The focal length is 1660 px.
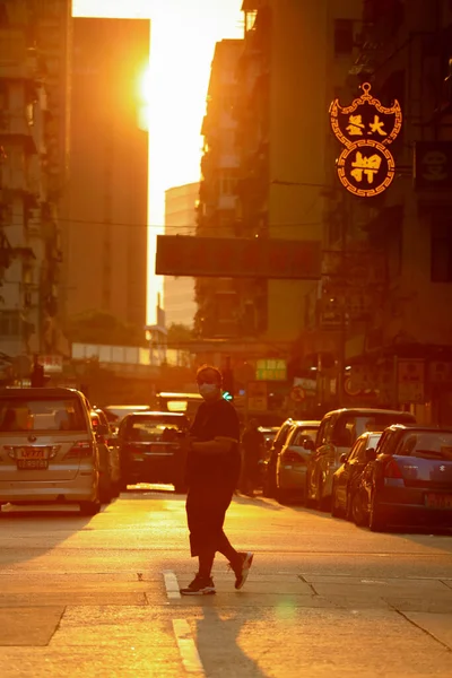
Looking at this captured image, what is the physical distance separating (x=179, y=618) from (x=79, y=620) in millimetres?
631

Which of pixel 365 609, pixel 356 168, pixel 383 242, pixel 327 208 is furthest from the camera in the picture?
pixel 327 208

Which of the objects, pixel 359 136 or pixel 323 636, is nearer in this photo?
pixel 323 636

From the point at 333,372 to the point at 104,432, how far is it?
40.7m

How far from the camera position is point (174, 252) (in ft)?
186

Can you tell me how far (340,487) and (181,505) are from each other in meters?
3.90

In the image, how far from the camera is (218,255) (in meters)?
56.7

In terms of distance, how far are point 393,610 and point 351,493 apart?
13.1 meters

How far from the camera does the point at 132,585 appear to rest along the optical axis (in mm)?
12664

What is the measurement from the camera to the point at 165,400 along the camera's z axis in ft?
182

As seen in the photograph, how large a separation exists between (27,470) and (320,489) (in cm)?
686

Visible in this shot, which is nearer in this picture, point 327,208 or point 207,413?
point 207,413

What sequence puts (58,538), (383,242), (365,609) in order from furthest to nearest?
1. (383,242)
2. (58,538)
3. (365,609)

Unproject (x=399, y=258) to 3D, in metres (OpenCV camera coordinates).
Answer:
(4.96, -2.31, 47.62)

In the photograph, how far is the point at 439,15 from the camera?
4500 cm

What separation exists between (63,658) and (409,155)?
37553mm

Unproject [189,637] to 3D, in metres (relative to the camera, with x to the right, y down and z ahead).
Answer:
(-0.21, 1.73, 9.62)

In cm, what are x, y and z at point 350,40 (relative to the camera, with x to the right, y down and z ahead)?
(569, -1363, 7594)

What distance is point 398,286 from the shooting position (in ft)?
155

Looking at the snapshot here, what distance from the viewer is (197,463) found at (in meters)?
12.3

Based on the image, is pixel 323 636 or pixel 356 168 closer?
pixel 323 636

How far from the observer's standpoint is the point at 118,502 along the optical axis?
102 feet

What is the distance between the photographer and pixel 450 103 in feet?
111
